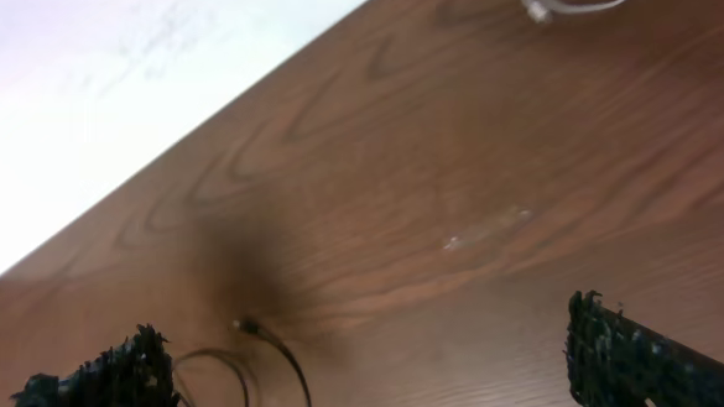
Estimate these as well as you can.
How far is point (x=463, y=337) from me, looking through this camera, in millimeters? 372 millimeters
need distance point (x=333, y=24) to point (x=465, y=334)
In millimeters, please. 390 millimeters
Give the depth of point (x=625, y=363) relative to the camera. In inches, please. 2.9 inches
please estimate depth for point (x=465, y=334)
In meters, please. 0.371 meters
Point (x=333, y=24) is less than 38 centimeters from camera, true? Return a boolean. false
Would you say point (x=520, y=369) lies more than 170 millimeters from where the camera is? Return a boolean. true
